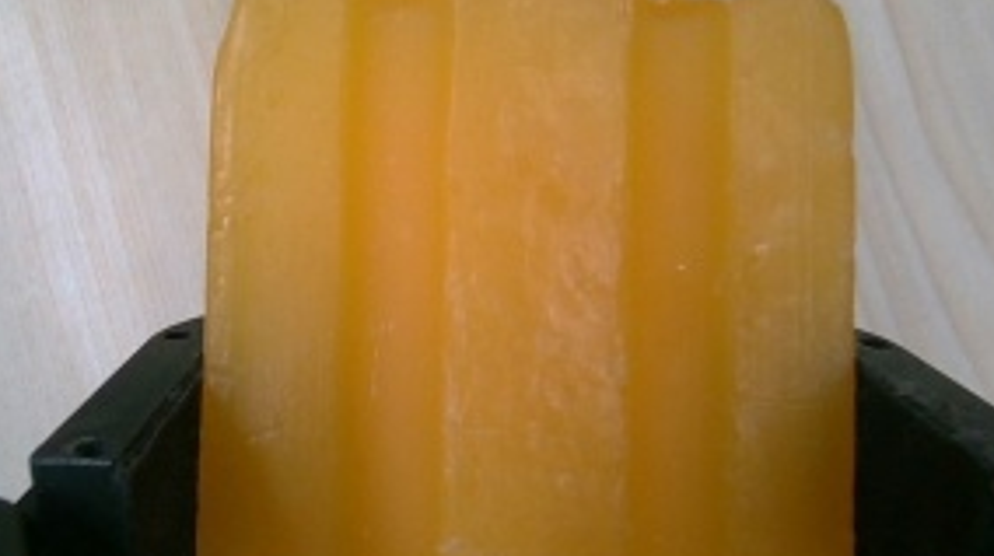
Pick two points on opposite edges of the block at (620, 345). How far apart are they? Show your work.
Actual size: about 6.3 cm
Edges: (207, 342), (854, 348)
Size in pixels = sqrt((854 - 207)^2 + (348 - 342)^2) = 647 px
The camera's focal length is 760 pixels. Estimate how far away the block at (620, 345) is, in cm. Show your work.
Depth = focal length * actual size / size in pixels = 760 * 6.3 / 647 = 7.4 cm
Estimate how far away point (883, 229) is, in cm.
20.3
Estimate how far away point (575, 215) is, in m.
0.073
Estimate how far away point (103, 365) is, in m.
0.190
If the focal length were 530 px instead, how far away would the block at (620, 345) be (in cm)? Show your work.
Depth = focal length * actual size / size in pixels = 530 * 6.3 / 647 = 5.2 cm
